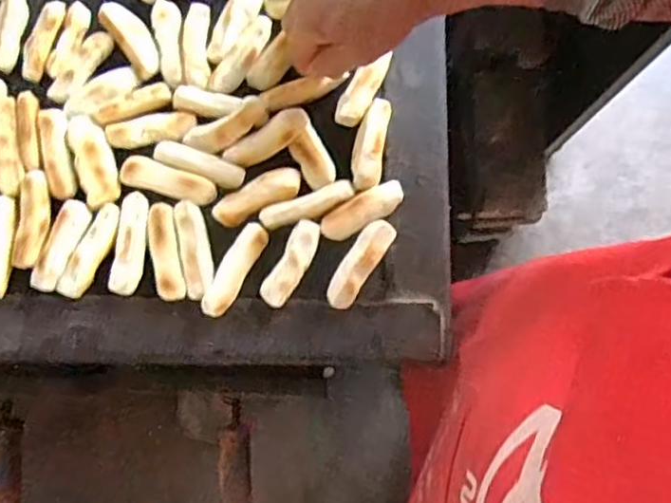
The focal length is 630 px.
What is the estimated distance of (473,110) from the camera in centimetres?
105.7

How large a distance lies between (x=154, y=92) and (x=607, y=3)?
313 mm

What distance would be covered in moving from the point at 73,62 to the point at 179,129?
0.10 m

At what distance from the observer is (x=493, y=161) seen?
3.547 ft

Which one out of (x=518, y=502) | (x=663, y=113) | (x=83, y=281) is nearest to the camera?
(x=518, y=502)

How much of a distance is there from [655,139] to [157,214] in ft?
3.91

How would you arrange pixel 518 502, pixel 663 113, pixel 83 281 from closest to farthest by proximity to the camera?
pixel 518 502 < pixel 83 281 < pixel 663 113

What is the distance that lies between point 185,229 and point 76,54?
16.3 centimetres

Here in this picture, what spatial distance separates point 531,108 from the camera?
104.6cm

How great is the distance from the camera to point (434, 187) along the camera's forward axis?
0.49m

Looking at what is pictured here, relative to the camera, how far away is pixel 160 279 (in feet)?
1.47

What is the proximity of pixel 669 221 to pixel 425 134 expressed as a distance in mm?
994

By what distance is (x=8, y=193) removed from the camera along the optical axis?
45.4cm

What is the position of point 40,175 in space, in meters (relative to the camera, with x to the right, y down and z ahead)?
(-0.219, -0.057, 0.458)

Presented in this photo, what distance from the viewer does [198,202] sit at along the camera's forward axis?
459 mm

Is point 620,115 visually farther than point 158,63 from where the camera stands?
Yes

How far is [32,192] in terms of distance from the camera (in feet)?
1.49

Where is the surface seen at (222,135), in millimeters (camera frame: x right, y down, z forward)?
(-83, -86, 460)

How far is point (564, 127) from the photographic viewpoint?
1.05m

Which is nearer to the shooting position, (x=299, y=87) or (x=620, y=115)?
(x=299, y=87)

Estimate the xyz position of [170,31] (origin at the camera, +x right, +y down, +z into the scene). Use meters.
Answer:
(-0.127, -0.169, 0.479)

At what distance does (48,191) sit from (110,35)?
131 mm
